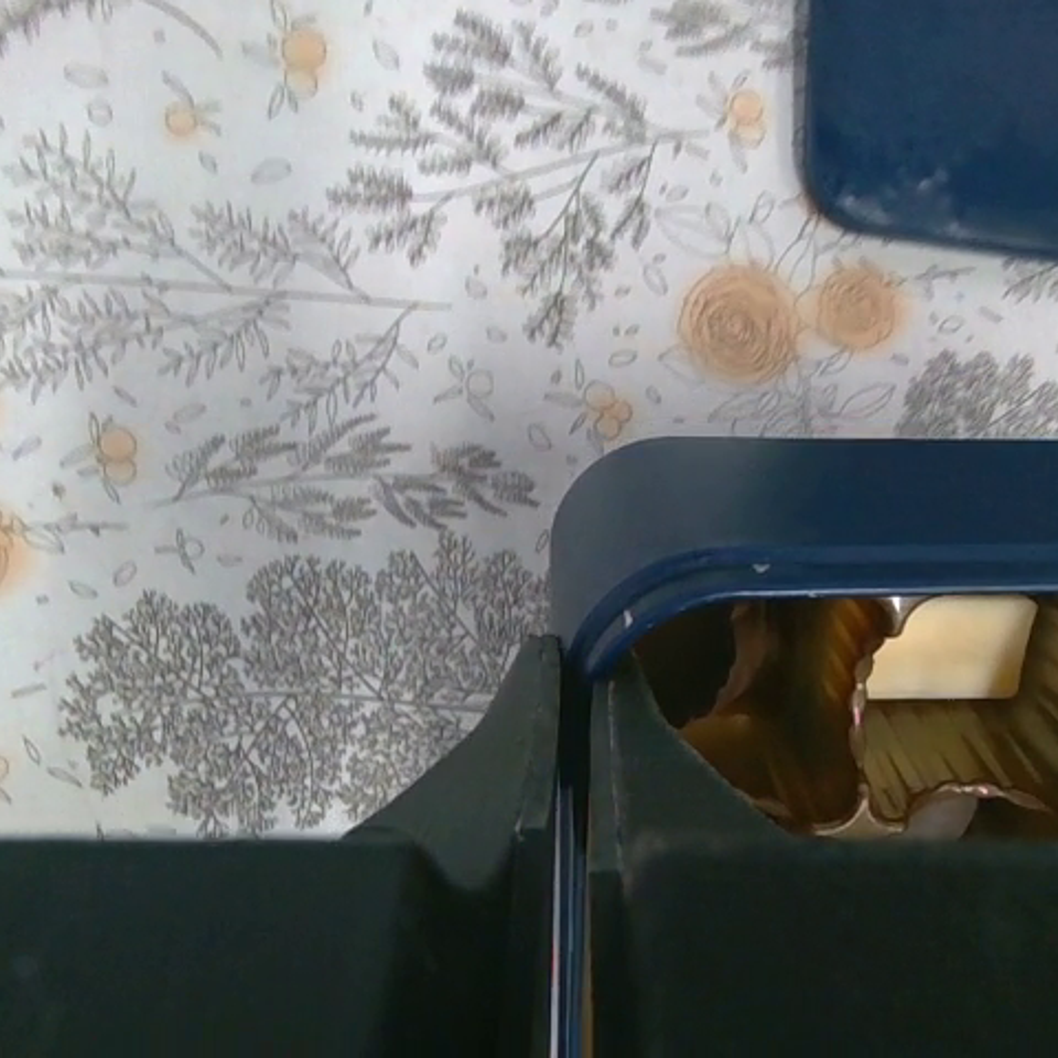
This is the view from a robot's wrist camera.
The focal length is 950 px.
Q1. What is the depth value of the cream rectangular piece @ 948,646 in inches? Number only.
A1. 6.8

